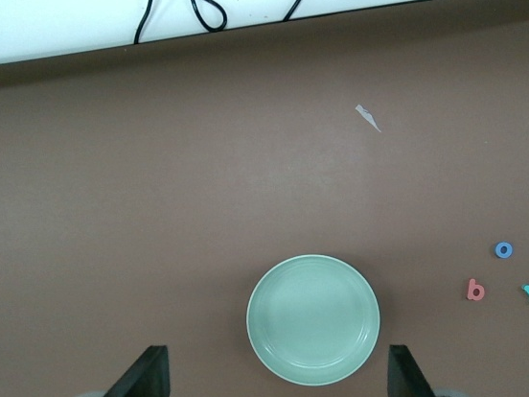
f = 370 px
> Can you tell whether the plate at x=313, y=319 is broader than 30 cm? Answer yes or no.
No
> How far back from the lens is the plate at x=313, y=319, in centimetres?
About 57.1 cm
